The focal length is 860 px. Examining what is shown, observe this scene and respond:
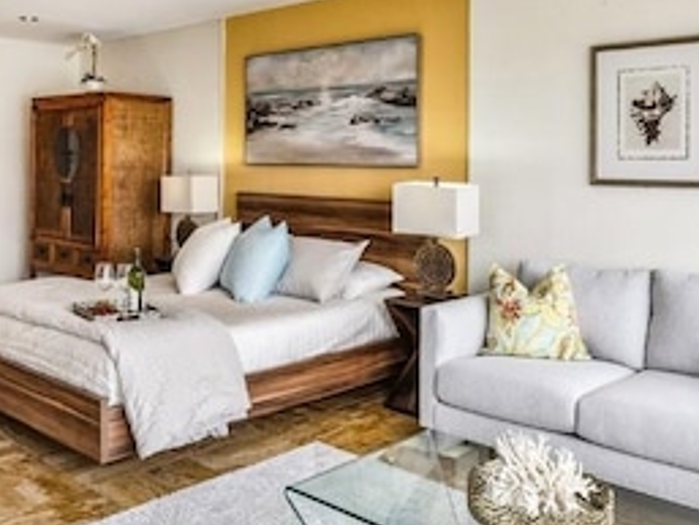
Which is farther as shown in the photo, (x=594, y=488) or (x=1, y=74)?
(x=1, y=74)

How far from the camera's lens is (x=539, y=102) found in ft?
15.4

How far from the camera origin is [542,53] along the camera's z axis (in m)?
4.67

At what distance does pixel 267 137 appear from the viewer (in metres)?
6.08

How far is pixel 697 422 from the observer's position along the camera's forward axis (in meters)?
3.16

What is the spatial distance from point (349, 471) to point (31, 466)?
167 cm

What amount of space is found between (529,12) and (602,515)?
3.11 meters

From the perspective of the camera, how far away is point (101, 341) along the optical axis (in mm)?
3617

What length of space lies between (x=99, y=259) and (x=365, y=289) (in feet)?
8.71

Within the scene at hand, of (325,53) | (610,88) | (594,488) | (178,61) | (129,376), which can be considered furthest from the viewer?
(178,61)

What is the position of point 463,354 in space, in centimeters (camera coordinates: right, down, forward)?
(53, 45, 414)

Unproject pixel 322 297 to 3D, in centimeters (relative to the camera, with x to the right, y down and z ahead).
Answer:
(-17, 20, 484)

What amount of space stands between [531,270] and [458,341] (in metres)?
0.70

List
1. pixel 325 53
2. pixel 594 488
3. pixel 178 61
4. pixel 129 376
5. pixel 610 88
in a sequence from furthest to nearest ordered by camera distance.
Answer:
pixel 178 61 > pixel 325 53 > pixel 610 88 > pixel 129 376 > pixel 594 488

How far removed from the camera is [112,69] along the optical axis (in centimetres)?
748

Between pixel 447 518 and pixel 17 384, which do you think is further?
pixel 17 384

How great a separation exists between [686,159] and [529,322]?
1.07 metres

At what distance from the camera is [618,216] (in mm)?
4421

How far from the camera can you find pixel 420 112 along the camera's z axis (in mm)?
5208

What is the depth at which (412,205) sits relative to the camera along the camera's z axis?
186 inches

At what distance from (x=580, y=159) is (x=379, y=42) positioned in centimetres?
154

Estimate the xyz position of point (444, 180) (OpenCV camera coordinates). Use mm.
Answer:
(549, -479, 5161)

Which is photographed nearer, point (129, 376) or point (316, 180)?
point (129, 376)
